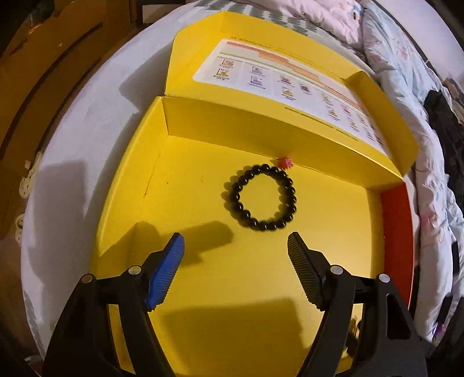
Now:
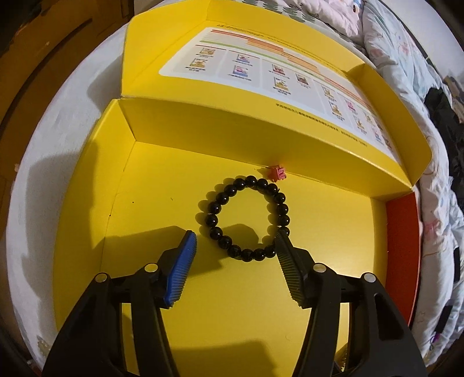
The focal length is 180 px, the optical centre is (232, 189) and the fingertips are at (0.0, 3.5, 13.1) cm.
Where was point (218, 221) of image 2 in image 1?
[240, 197]
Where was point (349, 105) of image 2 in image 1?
[344, 109]
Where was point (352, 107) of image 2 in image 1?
[347, 110]
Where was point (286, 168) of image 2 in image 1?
[292, 159]
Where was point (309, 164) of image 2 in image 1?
[311, 156]
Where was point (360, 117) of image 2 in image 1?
[353, 118]
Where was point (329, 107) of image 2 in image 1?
[326, 110]
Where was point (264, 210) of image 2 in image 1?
[276, 191]
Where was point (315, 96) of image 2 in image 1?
[316, 101]
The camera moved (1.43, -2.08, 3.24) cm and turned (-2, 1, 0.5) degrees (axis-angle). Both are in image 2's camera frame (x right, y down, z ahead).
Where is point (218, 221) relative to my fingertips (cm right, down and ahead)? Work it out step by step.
Match in image 1: (240, 197)
Lens distortion: small
With the camera's turn undone = (240, 197) rotated by (2, -1, -0.5) degrees = (237, 191)
Disparity in y = 191 - 221 = -30 px
Pixels from centre = 191 - 189 = 2 px
Depth = (focal length * move down - pixels from centre * move ahead) / disparity = (180 * (-2.08) - 2 * 3.24) / (-30) = (-374.4 - 6.48) / (-30) = -380.88 / (-30) = 12.7 cm
Right of the camera = (x - centre x) * depth / focal length = (218 - 232) * 12.7 / 180 = -1.0 cm
Down from the camera = (y - centre y) * depth / focal length = (221 - 189) * 12.7 / 180 = 2.3 cm
Offset = (right, down, depth) - fingertips = (-1.0, 2.3, 12.7) - (0.0, 3.5, 13.1) = (-1.0, -1.2, -0.4) cm
Between the fingers? maybe
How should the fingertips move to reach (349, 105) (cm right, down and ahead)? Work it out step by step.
Match in image 1: (344, 109)
Lens distortion: too large to triangulate
Estimated depth ≈ 16.2 cm
Right of the camera ≈ 13.6 cm
Down from the camera ≈ -9.7 cm
Offset = (right, down, depth) - fingertips = (13.6, -9.7, 16.2) - (0.0, 3.5, 13.1) = (13.6, -13.2, 3.1) cm
Between the fingers? no
